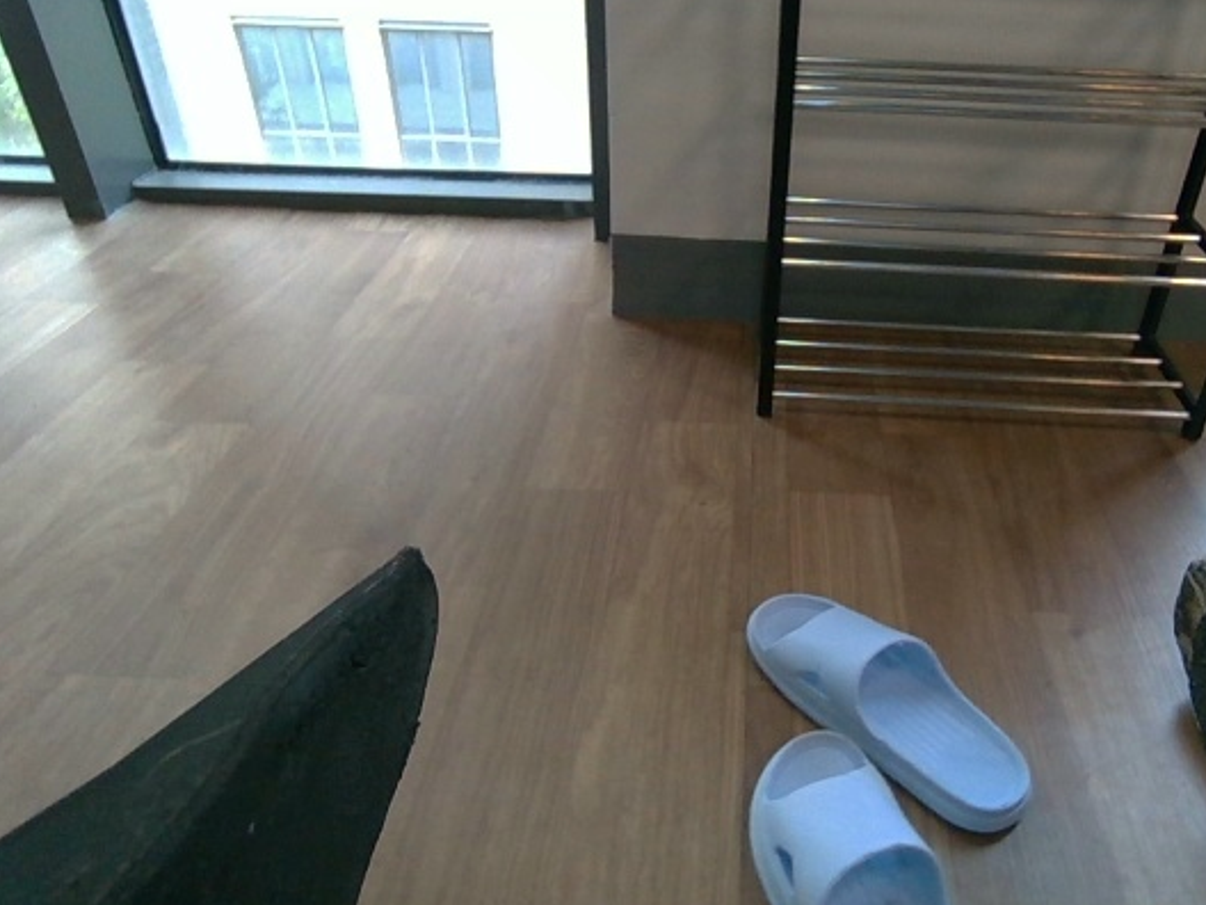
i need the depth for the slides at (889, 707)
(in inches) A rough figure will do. about 27 inches
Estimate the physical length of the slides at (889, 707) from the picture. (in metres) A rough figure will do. about 0.24 metres
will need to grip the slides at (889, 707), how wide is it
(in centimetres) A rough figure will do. about 9 centimetres
